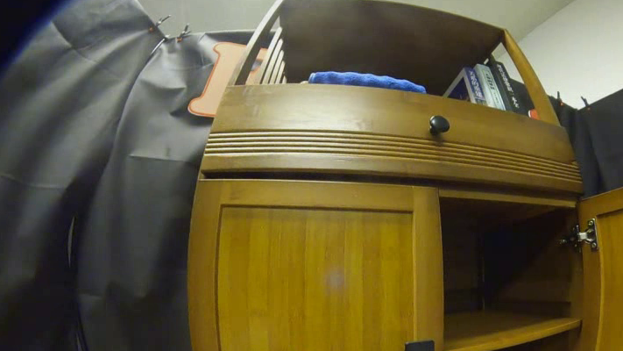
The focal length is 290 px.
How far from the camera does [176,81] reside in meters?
0.715

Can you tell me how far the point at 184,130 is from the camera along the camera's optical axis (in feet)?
2.160

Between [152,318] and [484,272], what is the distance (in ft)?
2.329

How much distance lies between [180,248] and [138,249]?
0.331 feet

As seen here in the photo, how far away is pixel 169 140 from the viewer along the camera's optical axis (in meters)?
0.633

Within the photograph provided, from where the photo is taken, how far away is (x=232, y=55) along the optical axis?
31.53 inches

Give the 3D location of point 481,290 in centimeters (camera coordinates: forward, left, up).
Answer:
(44.0, -33.7, -25.3)

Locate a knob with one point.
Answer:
(439, 124)

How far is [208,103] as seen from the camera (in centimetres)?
71.0

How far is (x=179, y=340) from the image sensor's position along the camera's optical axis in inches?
18.13

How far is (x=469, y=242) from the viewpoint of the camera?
1.582 ft

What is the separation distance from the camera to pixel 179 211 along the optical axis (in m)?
0.581

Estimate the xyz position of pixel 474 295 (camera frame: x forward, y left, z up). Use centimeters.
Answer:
(44.2, -32.2, -26.5)

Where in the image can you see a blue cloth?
(362, 80)

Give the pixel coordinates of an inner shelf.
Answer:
[504, 329]

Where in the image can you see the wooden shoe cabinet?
(380, 146)
